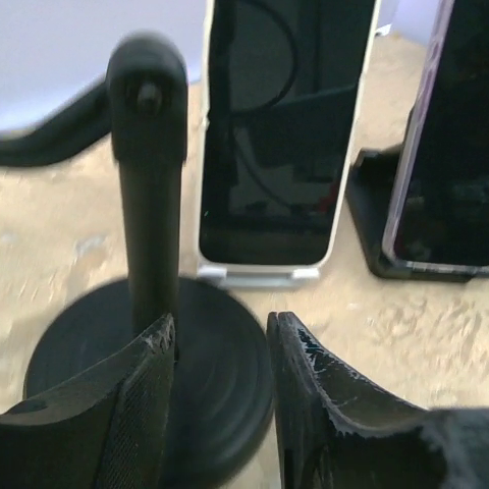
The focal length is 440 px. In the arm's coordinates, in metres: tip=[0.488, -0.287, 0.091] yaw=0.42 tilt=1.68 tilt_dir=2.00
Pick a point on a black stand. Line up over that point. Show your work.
Black stand: at (219, 422)
Where the gripper would land: (220, 409)
Offset right in the picture ≈ 0.000 m
Offset up in the picture ≈ -0.005 m
Picture right, in the arm's axes = (cos(yaw), sin(yaw)) = (cos(0.42), sin(0.42)) = (0.913, 0.408)
Picture up, in the arm's axes = (-sin(yaw), cos(yaw)) = (-0.408, 0.913)
Move = offset right · picture right + offset up · picture up = 0.000 · (0.913, 0.408) + (-0.005) · (-0.408, 0.913) = (0.002, -0.005) m
Target = tip + move = (0.488, -0.287) + (0.002, -0.005) = (0.490, -0.292) m
Length of the move = √(0.002² + (-0.005)²) = 0.005 m
Lined up before moving (within 0.02 m)? 0.005 < 0.02, so yes
